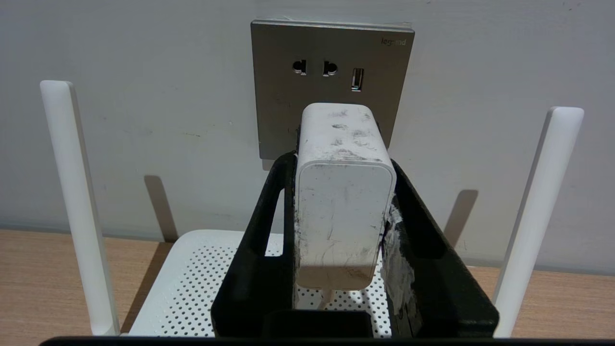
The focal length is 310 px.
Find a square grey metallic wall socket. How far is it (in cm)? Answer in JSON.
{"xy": [331, 86], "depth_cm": 17.4}
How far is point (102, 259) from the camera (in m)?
0.17
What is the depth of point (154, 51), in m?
0.18
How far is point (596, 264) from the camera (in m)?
0.26
